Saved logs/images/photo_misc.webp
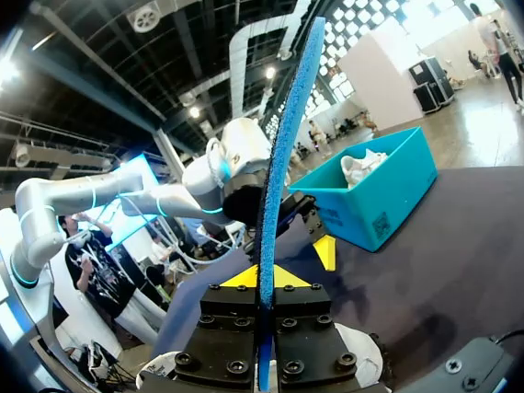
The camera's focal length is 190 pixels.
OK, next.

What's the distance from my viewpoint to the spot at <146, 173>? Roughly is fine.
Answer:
6 feet
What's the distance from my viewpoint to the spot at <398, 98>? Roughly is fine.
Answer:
13 feet
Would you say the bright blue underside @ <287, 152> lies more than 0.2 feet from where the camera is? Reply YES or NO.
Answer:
YES
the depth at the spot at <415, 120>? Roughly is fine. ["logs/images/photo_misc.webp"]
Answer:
12 feet
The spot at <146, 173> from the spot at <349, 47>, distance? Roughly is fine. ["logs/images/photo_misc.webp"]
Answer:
21 feet
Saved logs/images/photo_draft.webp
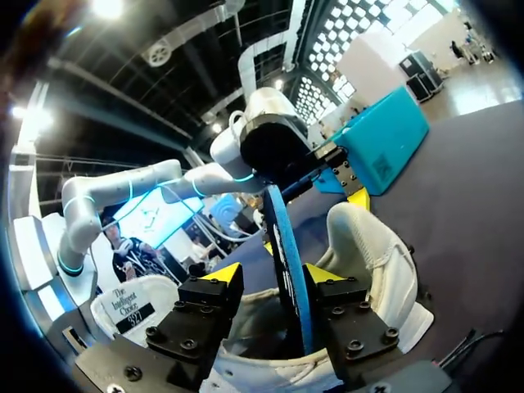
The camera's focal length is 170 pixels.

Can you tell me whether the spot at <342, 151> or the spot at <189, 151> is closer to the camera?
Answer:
the spot at <342, 151>
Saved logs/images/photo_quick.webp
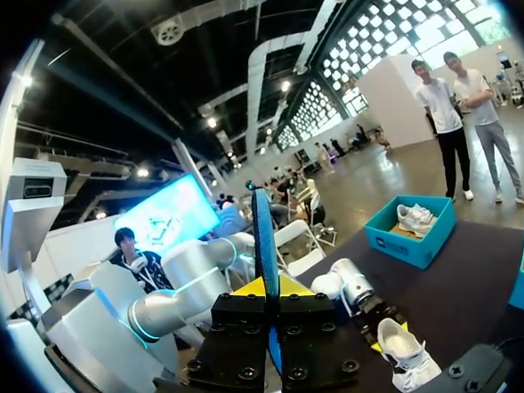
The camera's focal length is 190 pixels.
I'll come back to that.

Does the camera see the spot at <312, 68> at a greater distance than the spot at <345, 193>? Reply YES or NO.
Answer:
YES
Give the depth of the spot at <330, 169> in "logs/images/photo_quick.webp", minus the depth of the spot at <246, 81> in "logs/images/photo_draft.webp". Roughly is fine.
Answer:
7 feet
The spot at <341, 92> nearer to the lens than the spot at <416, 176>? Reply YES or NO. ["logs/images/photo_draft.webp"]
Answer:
NO
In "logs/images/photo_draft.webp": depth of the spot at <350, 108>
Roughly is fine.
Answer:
18 feet
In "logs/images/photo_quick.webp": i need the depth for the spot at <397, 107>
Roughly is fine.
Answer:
13 feet
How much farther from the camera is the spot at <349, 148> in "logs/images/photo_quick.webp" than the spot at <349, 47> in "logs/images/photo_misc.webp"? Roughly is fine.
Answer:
10 feet
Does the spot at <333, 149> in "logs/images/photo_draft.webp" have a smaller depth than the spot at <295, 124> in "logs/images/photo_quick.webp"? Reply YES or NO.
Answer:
YES
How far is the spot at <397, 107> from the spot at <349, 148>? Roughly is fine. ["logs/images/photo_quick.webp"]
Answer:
11 feet
